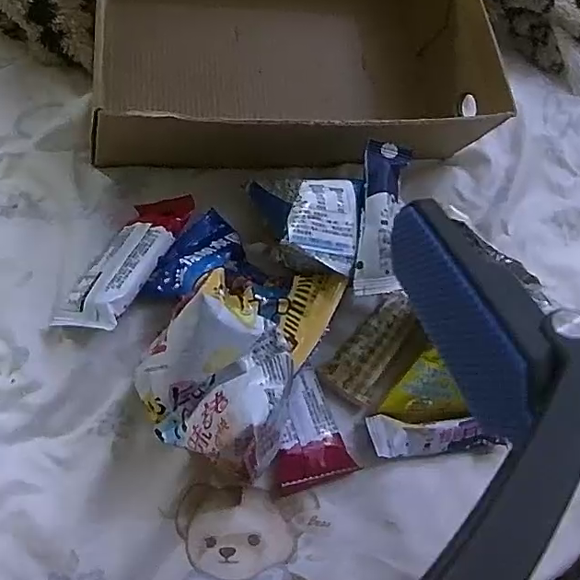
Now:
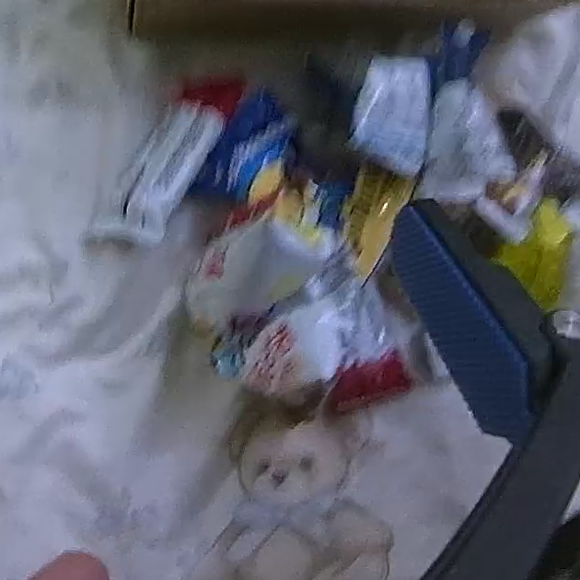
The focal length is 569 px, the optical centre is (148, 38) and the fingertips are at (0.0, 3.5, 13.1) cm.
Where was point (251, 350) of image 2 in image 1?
[191, 418]
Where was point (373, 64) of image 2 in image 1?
[305, 183]
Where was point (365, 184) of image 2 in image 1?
[299, 287]
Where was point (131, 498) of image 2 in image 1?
[79, 562]
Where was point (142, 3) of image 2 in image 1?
[102, 126]
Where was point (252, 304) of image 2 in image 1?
[192, 374]
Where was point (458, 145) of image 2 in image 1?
[381, 251]
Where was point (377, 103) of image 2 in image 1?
[307, 215]
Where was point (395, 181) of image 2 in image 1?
[327, 283]
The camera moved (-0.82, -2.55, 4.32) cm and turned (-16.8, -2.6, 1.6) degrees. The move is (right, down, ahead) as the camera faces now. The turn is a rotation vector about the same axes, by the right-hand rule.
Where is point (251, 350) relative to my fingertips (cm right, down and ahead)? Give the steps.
Match in image 1: (191, 418)
Lens distortion: too large to triangulate
Depth by eye ≈ 19.0 cm
Right of the camera ≈ 3.9 cm
Down from the camera ≈ 11.8 cm
From the fingertips = (right, down, depth) − fingertips = (3.9, 11.8, 19.0) − (0.0, 3.5, 13.1) = (3.9, 8.3, 5.9) cm
Between the fingers? no
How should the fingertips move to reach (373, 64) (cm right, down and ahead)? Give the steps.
Match in image 1: (305, 183)
Lens distortion: too large to triangulate
Depth by eye ≈ 26.1 cm
Right of the camera ≈ 10.9 cm
Down from the camera ≈ 1.3 cm
From the fingertips = (right, down, depth) − fingertips = (10.9, 1.3, 26.1) − (0.0, 3.5, 13.1) = (10.9, -2.2, 13.0) cm
Between the fingers? no
